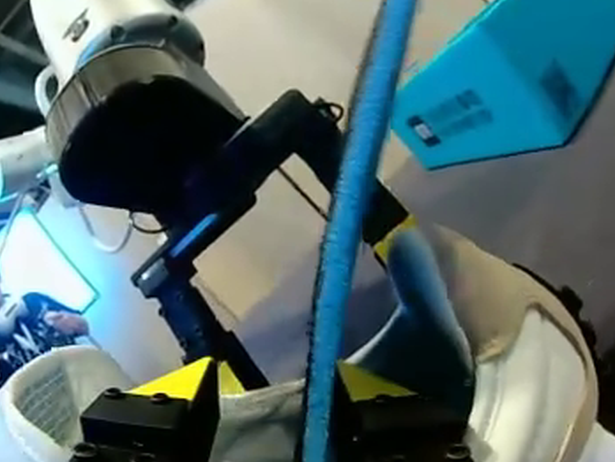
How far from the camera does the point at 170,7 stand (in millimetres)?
184

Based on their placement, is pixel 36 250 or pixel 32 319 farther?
pixel 36 250

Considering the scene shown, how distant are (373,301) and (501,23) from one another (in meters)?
0.308

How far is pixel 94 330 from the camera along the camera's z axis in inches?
67.28

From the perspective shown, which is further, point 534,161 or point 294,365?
point 294,365

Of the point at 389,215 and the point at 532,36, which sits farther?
the point at 532,36

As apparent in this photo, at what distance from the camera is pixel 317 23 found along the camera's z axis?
1.647m

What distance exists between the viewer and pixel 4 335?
123.3cm

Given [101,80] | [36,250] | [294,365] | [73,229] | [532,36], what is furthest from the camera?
[73,229]

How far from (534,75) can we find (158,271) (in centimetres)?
35.0

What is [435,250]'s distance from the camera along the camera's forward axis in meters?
0.094

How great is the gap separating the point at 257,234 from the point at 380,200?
1.627m

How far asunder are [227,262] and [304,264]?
1.119 metres

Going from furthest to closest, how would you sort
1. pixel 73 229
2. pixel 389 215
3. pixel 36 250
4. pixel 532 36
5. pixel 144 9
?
pixel 73 229 → pixel 36 250 → pixel 532 36 → pixel 144 9 → pixel 389 215

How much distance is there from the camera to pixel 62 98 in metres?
0.109

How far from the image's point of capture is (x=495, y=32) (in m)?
0.273

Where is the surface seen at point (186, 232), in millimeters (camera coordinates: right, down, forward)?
(-60, 1, 178)

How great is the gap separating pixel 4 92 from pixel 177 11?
5.707 m

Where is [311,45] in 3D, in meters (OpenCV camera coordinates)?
(0.036, -0.908, 1.668)

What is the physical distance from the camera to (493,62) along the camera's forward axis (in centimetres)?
29.6

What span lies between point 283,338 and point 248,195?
1.269 ft

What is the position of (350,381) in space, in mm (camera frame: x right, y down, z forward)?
(13, 42, 99)

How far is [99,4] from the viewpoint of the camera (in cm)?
16.7
